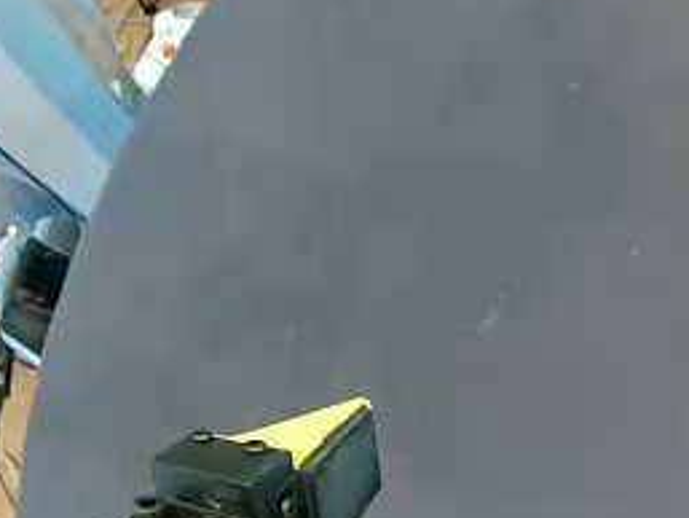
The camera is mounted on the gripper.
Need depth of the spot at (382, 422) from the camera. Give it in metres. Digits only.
0.344
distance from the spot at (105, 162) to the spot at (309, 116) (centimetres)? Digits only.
51.7
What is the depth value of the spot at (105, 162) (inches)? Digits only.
32.0
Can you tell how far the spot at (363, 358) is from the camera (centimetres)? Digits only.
36.0
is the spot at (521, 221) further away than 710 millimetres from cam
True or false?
false
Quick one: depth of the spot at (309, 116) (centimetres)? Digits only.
43.2
